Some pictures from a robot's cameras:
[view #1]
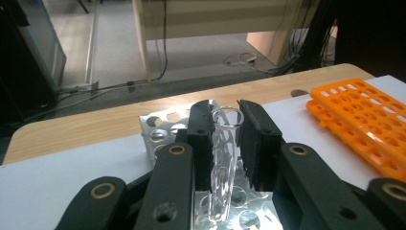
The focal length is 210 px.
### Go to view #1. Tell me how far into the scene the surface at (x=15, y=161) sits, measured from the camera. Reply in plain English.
30 cm or so.

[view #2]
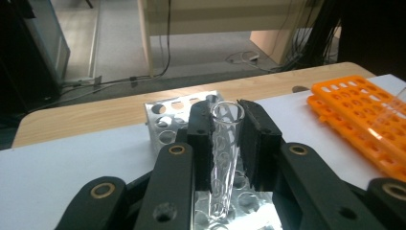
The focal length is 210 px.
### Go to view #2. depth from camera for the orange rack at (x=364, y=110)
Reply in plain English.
Maybe 33 cm.

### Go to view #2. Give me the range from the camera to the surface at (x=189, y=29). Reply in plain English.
It's about 141 cm away.

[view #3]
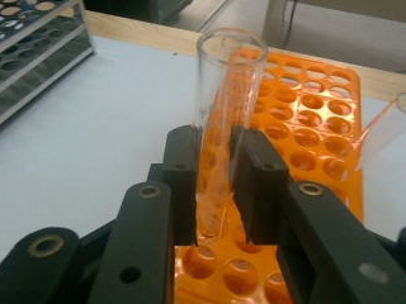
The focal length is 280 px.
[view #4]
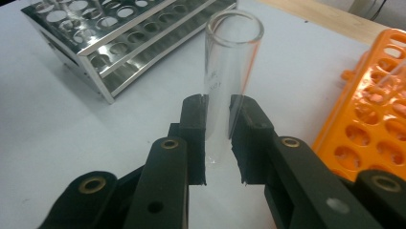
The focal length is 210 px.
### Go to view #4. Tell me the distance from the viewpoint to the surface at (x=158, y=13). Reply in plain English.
Maybe 24 cm.

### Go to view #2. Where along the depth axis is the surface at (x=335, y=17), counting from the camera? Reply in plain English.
About 125 cm from the camera.

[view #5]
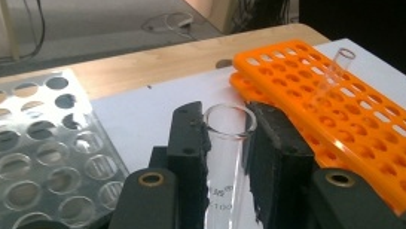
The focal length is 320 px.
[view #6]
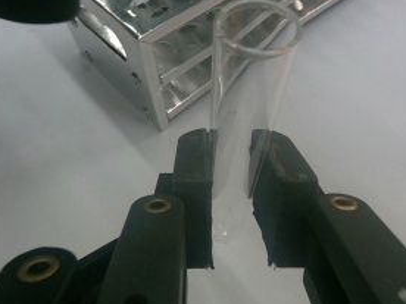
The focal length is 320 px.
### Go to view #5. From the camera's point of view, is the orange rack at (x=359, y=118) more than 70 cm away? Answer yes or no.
no

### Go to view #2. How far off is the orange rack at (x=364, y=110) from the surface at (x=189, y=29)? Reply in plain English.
Close to 127 cm.

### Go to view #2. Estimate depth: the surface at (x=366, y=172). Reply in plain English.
I'd say 30 cm.

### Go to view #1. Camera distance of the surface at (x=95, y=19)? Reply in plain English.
Estimated at 260 cm.

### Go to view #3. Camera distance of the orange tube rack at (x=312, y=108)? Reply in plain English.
I'd estimate 24 cm.

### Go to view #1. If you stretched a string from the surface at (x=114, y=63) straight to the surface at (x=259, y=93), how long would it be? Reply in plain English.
approx 166 cm

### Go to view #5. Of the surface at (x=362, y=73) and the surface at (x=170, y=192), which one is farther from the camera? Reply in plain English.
the surface at (x=362, y=73)

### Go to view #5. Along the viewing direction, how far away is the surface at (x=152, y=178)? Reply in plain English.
It's 7 cm away.

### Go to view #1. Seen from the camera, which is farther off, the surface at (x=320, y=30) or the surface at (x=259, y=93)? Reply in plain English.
The surface at (x=320, y=30) is deeper.

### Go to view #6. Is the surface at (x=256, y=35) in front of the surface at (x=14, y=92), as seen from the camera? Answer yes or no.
yes

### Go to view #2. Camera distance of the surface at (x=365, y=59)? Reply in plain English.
That's 117 cm.

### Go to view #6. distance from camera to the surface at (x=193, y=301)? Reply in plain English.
Looks like 15 cm.

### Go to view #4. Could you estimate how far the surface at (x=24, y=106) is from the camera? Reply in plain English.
Approximately 23 cm.

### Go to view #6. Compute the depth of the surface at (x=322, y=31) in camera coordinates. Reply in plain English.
It's about 25 cm away.

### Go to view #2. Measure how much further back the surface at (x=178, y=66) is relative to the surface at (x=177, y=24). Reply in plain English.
39 cm behind.

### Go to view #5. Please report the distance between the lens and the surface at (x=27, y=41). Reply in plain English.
The depth is 154 cm.

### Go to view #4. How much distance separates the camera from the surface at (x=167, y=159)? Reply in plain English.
7 cm from the camera.

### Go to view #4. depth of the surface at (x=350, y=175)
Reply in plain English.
Around 13 cm.

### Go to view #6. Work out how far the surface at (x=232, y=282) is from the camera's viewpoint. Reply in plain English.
The camera is 16 cm from the surface at (x=232, y=282).

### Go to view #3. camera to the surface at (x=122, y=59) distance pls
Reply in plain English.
Its depth is about 36 cm.

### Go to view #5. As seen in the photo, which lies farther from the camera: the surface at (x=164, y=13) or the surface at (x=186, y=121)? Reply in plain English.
The surface at (x=164, y=13) is more distant.

